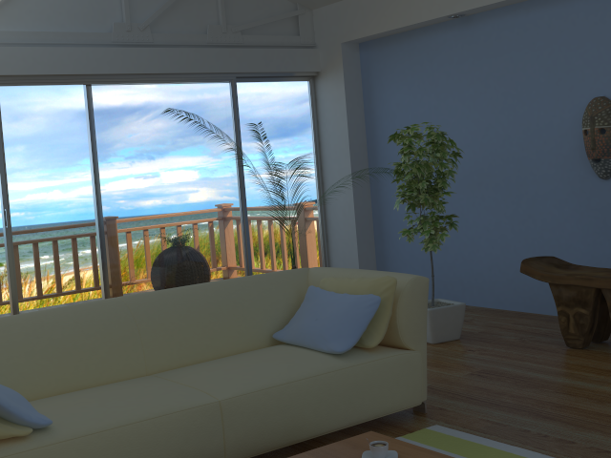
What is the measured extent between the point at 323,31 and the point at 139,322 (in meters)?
4.28

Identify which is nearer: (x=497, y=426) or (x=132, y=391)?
(x=132, y=391)

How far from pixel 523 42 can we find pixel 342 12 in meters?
1.74

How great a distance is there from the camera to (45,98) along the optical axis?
601 centimetres

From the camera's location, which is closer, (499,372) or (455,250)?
(499,372)

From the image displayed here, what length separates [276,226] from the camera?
24.1 ft

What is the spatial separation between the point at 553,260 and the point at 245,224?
262cm

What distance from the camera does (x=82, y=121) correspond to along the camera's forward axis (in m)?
6.19

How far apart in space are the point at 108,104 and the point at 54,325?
3056 mm

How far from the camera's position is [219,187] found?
693 cm

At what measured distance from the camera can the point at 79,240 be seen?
20.3ft

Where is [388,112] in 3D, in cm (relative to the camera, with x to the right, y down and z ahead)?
(69, -98, 716)

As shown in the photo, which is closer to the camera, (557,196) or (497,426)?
(497,426)

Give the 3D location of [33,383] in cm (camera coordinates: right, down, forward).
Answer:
(-112, 64, 346)

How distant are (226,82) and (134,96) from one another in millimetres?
870

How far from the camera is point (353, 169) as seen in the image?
24.0ft

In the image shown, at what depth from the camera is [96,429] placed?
9.78ft

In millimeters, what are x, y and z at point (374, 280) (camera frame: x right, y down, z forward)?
(315, 234, 3956)

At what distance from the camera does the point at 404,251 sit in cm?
721

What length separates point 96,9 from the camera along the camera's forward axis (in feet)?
20.6

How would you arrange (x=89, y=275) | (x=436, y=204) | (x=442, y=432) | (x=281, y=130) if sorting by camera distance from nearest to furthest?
(x=442, y=432)
(x=436, y=204)
(x=89, y=275)
(x=281, y=130)

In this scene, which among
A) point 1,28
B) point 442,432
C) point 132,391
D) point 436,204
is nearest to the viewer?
point 132,391

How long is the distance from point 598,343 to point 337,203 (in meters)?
2.85
